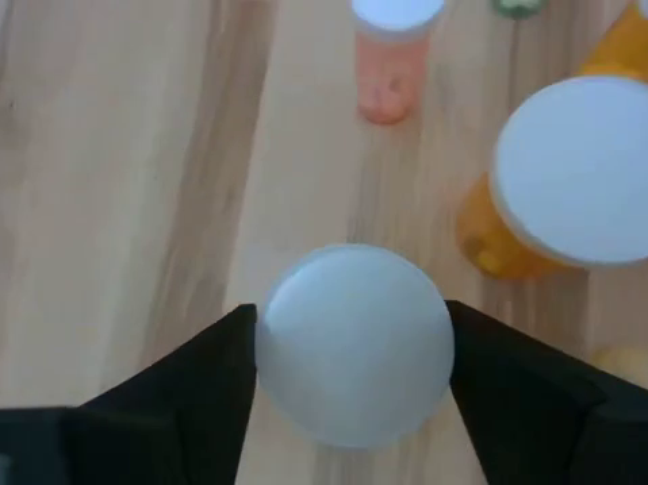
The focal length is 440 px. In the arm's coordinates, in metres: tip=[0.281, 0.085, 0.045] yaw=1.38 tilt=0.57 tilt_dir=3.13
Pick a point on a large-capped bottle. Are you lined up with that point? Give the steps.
Large-capped bottle: at (602, 169)
Going straight down, the gripper lands at: (347, 322)
Gap right in the picture ≈ 0.059 m
Gap up in the picture ≈ 0.033 m
Picture right, in the arm's axes = (cos(yaw), sin(yaw)) = (cos(1.38), sin(1.38)) = (0.190, 0.982)
Picture up, in the arm's axes = (-sin(yaw), cos(yaw)) = (-0.982, 0.190)
Move = gap right × picture right + gap up × picture up = 0.059 × (0.190, 0.982) + 0.033 × (-0.982, 0.190) = (-0.021, 0.064) m
New position = tip + move = (0.281, 0.085) + (-0.021, 0.064) = (0.260, 0.149) m
Length of the move = √((-0.021)² + 0.064²) = 0.067 m
Lined up (within 0.02 m)? 0.067 ≥ 0.02, so no
